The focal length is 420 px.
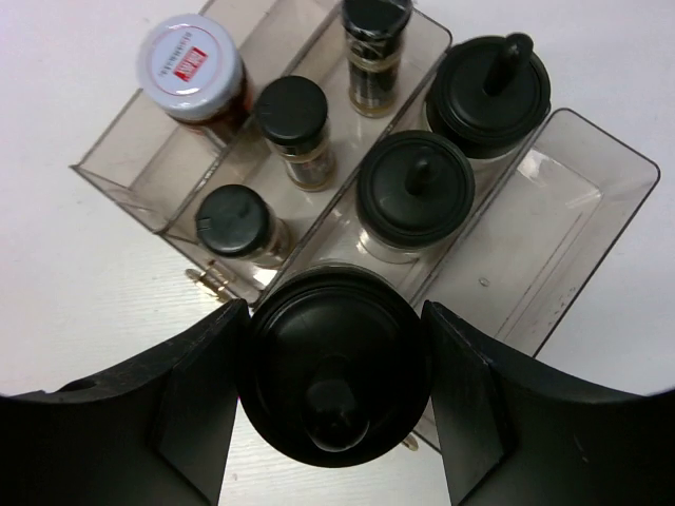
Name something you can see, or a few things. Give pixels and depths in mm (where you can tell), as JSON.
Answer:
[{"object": "clear tray", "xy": [591, 200]}, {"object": "knob", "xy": [338, 382], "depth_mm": 97}, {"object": "white-lidded jar", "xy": [193, 66], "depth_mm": 242}]

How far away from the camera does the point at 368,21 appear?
0.746 ft

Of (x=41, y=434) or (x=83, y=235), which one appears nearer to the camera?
(x=41, y=434)

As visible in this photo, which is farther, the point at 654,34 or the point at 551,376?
the point at 654,34

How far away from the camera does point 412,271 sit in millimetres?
319

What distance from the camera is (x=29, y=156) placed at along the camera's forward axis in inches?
13.76

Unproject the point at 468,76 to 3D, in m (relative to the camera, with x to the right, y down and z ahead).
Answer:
(0.070, -0.091, 0.215)

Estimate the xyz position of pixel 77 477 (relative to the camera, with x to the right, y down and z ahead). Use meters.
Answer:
(-0.036, 0.032, 0.058)

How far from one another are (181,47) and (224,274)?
144 millimetres

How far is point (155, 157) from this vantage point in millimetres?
341

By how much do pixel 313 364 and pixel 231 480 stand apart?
9.41 inches

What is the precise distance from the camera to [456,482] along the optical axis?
0.105 meters

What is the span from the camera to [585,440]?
0.050 meters

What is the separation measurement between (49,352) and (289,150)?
0.858ft

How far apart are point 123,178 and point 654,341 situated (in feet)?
1.383

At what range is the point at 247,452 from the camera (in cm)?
31.2

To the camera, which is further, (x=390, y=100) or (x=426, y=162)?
(x=390, y=100)

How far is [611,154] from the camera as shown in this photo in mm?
275
